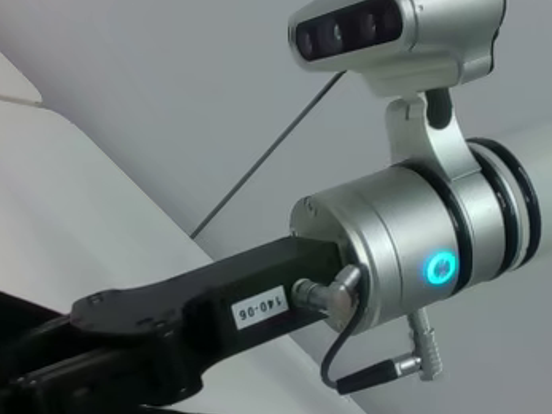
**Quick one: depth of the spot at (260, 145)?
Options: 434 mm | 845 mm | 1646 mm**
845 mm

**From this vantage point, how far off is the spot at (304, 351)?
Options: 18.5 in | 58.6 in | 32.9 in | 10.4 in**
32.9 in

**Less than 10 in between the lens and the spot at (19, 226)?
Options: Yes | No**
No

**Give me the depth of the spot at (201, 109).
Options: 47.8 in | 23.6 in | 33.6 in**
33.6 in

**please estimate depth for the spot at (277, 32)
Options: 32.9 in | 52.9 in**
32.9 in

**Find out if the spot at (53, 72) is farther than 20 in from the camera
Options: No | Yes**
Yes

